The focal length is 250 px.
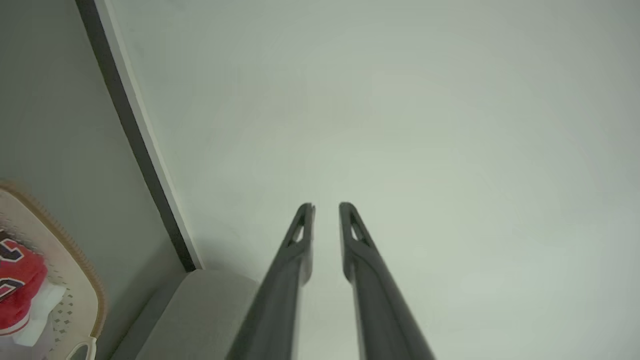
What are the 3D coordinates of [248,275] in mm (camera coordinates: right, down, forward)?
(-249, 298, 852)

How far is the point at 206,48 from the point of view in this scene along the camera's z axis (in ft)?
1.549

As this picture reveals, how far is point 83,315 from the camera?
35.8 centimetres

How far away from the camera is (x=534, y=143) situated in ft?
1.761

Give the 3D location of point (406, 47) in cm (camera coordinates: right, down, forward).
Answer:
(16.4, -27.1, 45.5)

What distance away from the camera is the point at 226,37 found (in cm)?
46.0

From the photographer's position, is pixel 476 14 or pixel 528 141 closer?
pixel 476 14

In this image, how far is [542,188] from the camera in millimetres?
594

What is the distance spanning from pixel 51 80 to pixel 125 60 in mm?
130

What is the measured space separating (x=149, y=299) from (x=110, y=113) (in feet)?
1.649

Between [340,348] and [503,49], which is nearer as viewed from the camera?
[503,49]

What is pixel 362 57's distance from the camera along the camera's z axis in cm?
46.9

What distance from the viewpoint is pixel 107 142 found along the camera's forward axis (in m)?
0.531

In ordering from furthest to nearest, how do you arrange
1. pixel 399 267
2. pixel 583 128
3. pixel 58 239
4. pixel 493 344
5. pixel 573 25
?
pixel 493 344 > pixel 399 267 > pixel 583 128 > pixel 573 25 > pixel 58 239

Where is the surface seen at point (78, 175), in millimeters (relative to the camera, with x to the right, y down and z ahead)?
(-482, -31, 469)

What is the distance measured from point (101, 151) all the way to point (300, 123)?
1.445 feet

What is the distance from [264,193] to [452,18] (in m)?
0.552

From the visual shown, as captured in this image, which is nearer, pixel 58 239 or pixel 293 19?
pixel 58 239

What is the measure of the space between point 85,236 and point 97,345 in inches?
9.68

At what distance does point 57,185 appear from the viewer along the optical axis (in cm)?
42.7

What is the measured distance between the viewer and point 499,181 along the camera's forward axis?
0.595 meters

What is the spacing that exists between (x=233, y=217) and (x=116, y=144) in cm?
32.9

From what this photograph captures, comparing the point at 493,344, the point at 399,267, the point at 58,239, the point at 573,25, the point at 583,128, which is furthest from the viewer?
the point at 493,344
